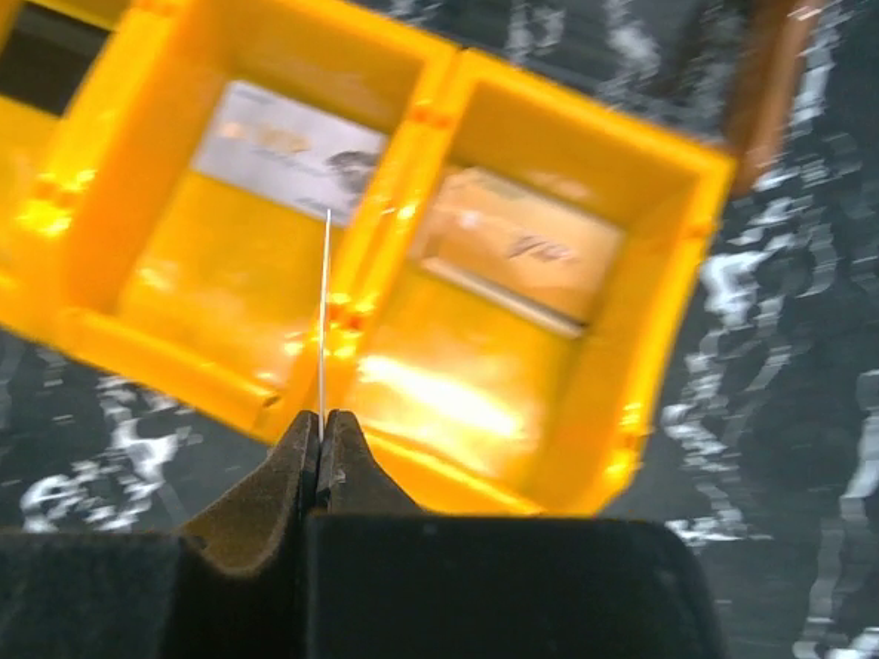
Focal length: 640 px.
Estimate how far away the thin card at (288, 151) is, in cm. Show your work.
Physical size ≈ 5.4 cm
Opposite edges: (270, 199), (307, 105)
Apparent size = √((307 − 270)² + (199 − 105)²) = 101 px
Distance from the camera = focal length × physical size / apparent size = 640 × 5.4 / 101 = 34.2 cm
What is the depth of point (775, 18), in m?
0.320
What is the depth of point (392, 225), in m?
0.248
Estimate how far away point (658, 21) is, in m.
0.347
